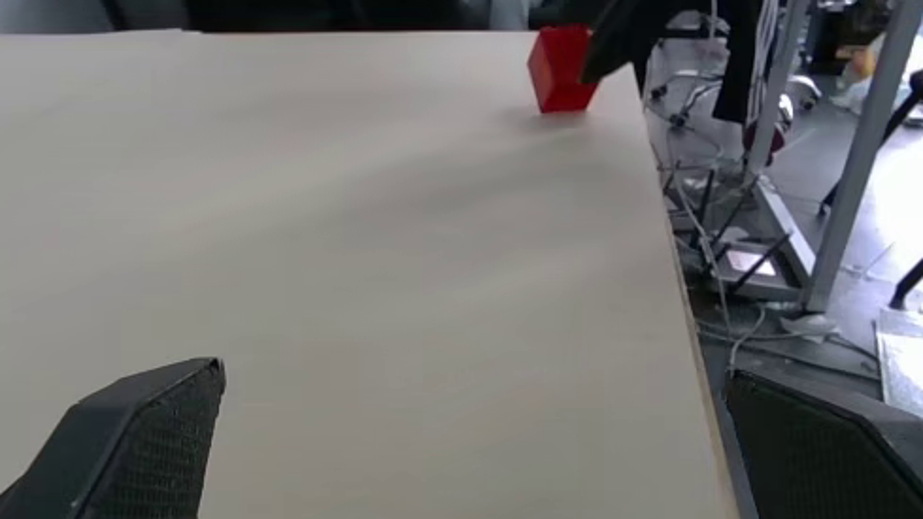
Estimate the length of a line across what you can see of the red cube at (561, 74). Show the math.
True size ≈ 4.8 cm
Opposite edges: (555, 27), (567, 111)
Size in the image = √((567 − 555)² + (111 − 27)²) = 85 px
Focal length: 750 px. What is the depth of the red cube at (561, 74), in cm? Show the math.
Distance = focal length × true size / size in the image = 750 × 4.8 / 85 = 42.4 cm
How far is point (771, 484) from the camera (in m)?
0.091
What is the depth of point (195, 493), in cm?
9.1
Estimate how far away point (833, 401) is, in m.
0.082
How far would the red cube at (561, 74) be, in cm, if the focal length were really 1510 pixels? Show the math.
Distance = focal length × true size / size in the image = 1510 × 4.8 / 85 = 85.3 cm
